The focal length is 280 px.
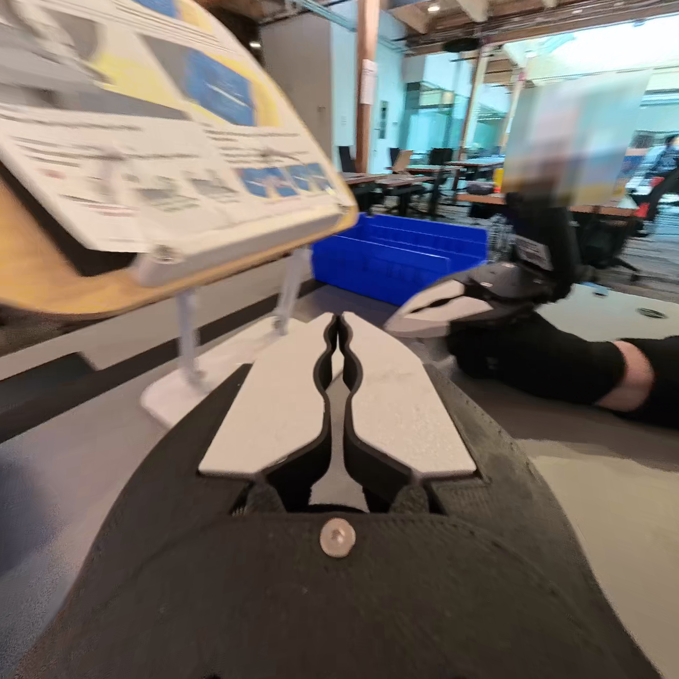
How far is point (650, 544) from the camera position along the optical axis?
19.9cm

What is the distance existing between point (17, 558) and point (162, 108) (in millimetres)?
342

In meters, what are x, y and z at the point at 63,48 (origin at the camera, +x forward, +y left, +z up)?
(0.194, 0.188, 0.198)

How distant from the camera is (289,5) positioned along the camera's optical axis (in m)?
4.457

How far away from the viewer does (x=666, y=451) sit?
26.1 cm

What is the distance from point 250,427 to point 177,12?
0.432 metres

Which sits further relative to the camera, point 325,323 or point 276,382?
point 325,323

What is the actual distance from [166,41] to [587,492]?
1.745 feet

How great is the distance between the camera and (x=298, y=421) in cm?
7.5

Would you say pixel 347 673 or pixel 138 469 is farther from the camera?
pixel 138 469

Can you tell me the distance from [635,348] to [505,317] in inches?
6.47

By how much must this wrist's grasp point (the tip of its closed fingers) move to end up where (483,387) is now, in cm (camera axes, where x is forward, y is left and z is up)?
(18.8, -16.7, -6.7)

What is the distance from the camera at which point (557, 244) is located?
0.235 metres

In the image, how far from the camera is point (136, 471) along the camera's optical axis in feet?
0.207

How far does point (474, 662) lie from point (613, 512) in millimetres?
277

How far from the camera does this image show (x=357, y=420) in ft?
0.246

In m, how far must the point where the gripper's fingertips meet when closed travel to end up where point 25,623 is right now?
0.254

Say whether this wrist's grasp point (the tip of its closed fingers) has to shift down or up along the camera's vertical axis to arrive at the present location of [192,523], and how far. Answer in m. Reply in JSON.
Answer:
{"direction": "down", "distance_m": 0.046}

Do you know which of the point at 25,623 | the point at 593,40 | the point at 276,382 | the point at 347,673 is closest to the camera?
the point at 347,673

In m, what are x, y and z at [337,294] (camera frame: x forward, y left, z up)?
(0.537, 0.004, 0.086)

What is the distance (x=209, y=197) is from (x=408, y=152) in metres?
3.713

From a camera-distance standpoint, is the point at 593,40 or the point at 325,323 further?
the point at 593,40

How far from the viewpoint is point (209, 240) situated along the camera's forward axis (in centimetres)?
18.6

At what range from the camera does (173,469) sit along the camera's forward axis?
0.063m

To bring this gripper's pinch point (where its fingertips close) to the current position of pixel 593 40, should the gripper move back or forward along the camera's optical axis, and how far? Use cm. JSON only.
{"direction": "forward", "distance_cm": 455.3}

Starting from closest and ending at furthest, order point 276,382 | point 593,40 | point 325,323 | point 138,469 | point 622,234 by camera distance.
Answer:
point 138,469 < point 276,382 < point 325,323 < point 622,234 < point 593,40

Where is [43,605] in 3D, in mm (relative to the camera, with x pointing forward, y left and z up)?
(172, 179, -161)
